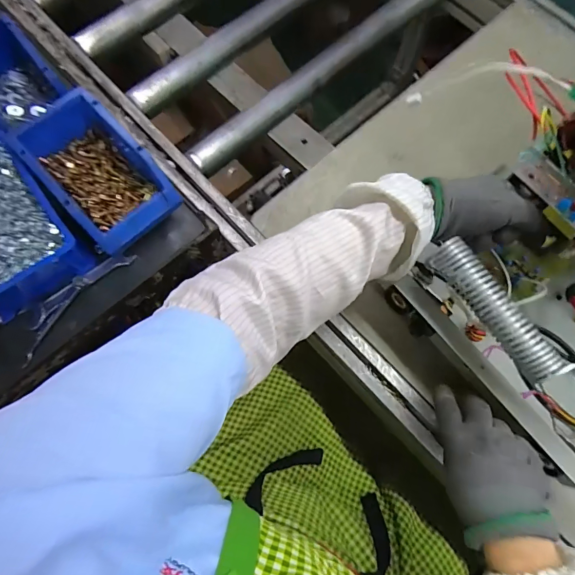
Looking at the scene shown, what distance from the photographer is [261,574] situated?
0.214 metres

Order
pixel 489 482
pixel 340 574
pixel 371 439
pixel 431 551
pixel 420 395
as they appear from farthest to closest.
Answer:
1. pixel 371 439
2. pixel 431 551
3. pixel 420 395
4. pixel 489 482
5. pixel 340 574

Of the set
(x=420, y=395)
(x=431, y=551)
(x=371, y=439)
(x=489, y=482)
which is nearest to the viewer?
(x=489, y=482)

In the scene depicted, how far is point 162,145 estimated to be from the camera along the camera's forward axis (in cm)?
54.7

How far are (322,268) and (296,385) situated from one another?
0.321 meters

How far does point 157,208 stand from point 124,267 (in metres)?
0.086

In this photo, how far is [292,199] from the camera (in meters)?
0.530

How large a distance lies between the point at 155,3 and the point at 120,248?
48.6 centimetres

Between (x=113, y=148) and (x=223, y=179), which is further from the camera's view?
(x=223, y=179)

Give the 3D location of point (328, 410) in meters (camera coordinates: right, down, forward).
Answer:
(0.065, 0.199, 0.598)

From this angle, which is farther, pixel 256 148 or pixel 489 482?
pixel 256 148

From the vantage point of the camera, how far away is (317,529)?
0.417 meters

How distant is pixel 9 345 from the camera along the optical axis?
0.437 m

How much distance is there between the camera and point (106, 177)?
50.0 cm

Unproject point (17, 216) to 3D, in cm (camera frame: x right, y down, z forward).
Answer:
(-31.7, -8.3, 44.3)

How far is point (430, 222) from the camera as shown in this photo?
13.10 inches

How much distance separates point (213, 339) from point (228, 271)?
0.249 feet

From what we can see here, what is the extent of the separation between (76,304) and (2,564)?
0.383 metres

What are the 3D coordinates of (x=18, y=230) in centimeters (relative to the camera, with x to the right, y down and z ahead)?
(-30.9, -6.4, 43.3)

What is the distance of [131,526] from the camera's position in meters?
0.163

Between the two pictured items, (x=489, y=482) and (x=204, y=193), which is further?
(x=204, y=193)

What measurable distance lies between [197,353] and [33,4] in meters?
0.727

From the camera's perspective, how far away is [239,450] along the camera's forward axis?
50.5 cm
